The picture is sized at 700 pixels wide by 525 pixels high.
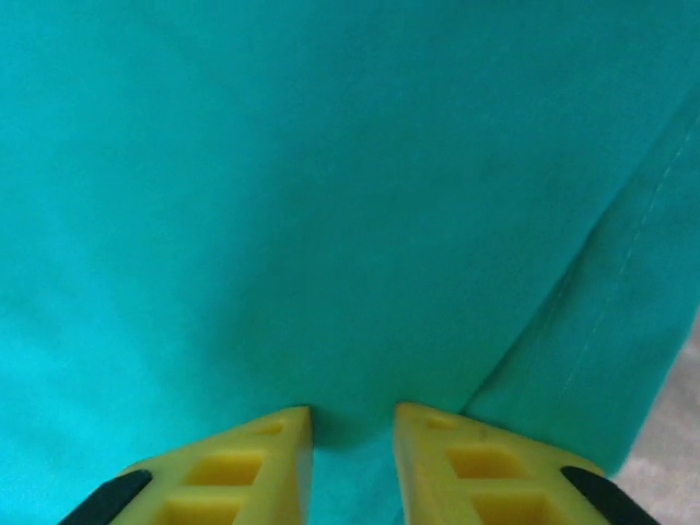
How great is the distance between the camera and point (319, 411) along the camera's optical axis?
0.095m

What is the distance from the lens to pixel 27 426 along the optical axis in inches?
4.56

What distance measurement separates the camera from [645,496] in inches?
3.53

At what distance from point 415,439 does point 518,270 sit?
0.114 ft

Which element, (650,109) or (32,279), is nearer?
(650,109)

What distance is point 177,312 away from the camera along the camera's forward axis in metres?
0.092

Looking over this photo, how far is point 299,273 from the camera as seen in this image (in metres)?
0.083

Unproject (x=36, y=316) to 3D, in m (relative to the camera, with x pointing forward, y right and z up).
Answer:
(0.100, -0.074, -0.013)

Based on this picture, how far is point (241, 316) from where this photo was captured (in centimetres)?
9.0

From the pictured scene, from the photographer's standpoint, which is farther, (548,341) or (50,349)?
(50,349)

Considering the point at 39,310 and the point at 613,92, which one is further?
the point at 39,310

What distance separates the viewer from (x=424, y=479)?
0.206 ft

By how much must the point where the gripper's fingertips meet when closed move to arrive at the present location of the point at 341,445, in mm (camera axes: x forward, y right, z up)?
(5, -3, -7)

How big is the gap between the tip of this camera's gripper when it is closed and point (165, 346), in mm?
46

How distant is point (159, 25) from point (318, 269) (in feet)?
0.163

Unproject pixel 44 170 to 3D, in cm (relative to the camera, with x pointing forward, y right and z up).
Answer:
(8.4, -6.1, 1.8)

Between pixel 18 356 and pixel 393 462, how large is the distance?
9.6 cm

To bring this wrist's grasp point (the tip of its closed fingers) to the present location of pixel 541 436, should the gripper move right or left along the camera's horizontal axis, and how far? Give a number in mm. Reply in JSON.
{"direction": "right", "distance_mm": 38}

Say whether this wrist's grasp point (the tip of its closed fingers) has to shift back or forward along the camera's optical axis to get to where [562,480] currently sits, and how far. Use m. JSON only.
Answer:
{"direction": "back", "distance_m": 0.033}

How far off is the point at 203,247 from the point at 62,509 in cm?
10.3

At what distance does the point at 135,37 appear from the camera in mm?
72

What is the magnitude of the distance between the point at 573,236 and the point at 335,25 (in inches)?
2.06

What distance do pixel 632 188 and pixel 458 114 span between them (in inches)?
1.21

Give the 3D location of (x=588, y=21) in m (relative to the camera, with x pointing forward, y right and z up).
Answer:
(0.061, 0.034, 0.035)

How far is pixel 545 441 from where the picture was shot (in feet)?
0.288
